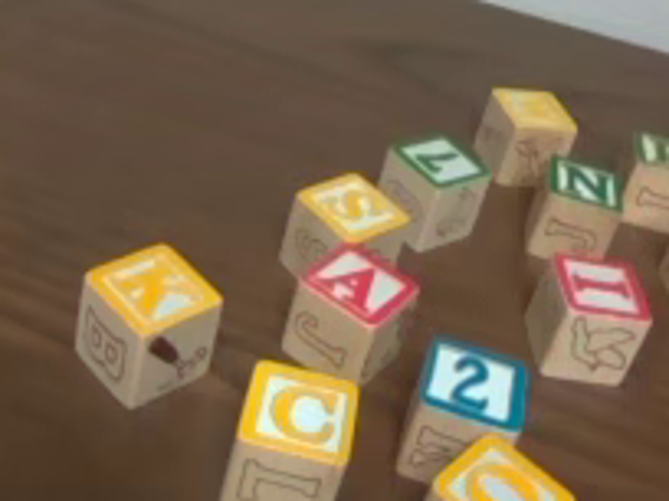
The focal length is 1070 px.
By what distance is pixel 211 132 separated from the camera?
17.20 inches

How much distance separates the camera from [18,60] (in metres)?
0.446

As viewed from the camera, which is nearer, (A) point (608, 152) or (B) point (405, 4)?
(A) point (608, 152)

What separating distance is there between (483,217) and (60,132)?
17.1 cm

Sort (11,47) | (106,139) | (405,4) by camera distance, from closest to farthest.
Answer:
(106,139) < (11,47) < (405,4)

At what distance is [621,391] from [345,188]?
11.7 cm

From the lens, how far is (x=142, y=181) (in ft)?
1.320

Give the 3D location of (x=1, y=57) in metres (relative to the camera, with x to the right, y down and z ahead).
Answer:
(-0.141, -0.082, 0.446)

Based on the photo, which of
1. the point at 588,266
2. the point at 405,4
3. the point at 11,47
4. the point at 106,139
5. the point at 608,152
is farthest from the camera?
the point at 405,4

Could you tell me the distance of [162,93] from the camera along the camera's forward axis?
453mm

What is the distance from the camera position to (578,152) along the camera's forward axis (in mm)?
494

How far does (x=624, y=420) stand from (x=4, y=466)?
19.6 cm

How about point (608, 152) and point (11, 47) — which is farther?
point (608, 152)

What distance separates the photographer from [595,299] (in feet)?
1.170

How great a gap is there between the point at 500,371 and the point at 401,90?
21.6 cm

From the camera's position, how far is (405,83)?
1.666 ft

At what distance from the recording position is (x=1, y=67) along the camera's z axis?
0.442 meters

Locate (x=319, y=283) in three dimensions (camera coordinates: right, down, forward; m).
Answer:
(-0.004, 0.009, 0.331)

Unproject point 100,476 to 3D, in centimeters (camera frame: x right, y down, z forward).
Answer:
(-6.3, 6.0, 29.6)

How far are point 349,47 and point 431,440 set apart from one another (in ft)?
0.876

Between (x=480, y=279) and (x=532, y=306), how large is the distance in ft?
0.093

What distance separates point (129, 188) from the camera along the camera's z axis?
397 millimetres
